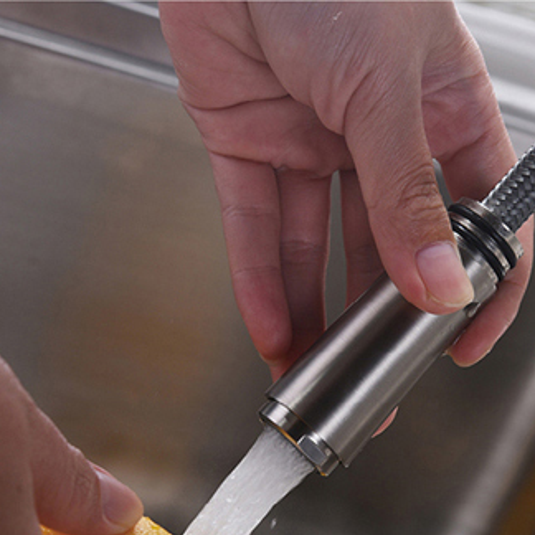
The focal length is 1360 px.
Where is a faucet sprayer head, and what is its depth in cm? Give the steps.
Position in the image: (380, 349)
Edges: (294, 441), (506, 227)
Apparent size = sqrt((506 - 294)^2 + (441 - 227)^2) = 301 px
Actual size ≈ 8.8 cm
Depth = focal length * actual size / apparent size = 1360 * 8.8 / 301 = 39.8 cm
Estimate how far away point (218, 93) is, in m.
0.474
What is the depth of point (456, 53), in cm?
45.6
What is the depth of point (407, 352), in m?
0.401
